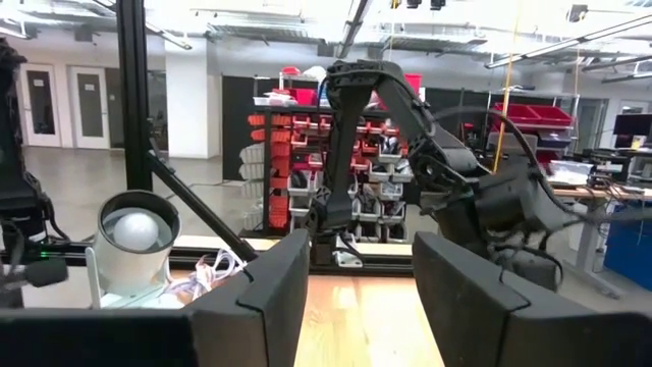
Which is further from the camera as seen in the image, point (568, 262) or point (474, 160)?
point (568, 262)

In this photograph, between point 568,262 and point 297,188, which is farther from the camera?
point 568,262

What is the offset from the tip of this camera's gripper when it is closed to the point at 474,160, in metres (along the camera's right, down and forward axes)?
(0.177, -0.049, 0.314)

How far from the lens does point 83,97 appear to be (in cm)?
484.7

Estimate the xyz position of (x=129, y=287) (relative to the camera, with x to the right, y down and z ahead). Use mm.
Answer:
(-303, 158, 499)

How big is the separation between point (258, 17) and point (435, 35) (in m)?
2.590

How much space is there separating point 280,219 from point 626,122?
5.302 m

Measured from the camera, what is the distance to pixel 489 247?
376 millimetres

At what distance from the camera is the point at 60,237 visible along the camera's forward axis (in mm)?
695

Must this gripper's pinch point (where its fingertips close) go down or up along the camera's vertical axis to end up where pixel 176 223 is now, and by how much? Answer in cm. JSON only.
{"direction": "down", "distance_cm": 4.4}

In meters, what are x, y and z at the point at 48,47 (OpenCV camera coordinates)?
(-4.043, -1.975, 4.713)

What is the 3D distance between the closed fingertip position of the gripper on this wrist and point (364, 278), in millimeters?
584

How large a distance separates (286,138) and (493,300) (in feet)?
8.448

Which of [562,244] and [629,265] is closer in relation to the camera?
[629,265]

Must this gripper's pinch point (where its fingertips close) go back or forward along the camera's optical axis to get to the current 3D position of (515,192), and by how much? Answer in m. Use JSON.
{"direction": "forward", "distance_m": 0.229}

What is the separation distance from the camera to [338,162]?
2.014 ft

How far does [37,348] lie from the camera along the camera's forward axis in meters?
0.036

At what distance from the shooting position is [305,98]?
8.536ft

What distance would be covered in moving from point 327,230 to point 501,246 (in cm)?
35.7

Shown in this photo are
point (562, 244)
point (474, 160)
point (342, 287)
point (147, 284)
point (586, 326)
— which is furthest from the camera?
point (562, 244)

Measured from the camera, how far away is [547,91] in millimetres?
5026

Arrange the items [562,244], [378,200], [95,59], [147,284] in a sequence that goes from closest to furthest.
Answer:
1. [147,284]
2. [378,200]
3. [562,244]
4. [95,59]

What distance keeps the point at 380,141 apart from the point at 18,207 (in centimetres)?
201.4

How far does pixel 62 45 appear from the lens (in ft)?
15.510

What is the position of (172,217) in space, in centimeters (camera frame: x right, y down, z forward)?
(-24.6, 5.3, 51.8)

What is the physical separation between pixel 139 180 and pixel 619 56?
6.440 m

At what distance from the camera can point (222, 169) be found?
4.734 m
